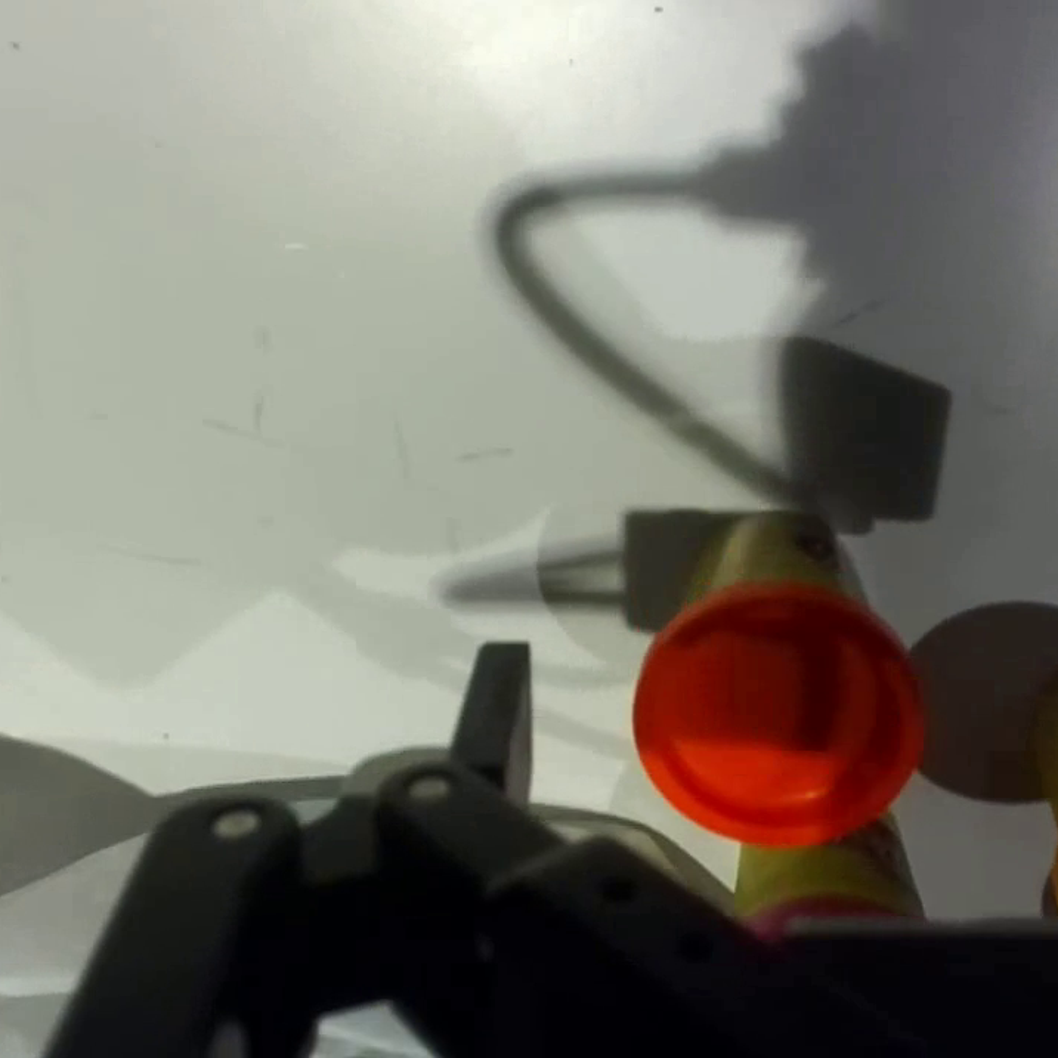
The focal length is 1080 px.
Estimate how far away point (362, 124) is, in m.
0.212
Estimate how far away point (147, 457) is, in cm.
24.7
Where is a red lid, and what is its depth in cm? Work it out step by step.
Position in the image: (776, 686)
Edge pixels: (634, 714), (922, 714)
Size in the image = 922 - 634 = 288 px
Real size ≈ 5.0 cm
Distance = focal length × real size / size in the image = 1080 × 5.0 / 288 = 18.8 cm
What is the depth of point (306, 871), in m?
0.109
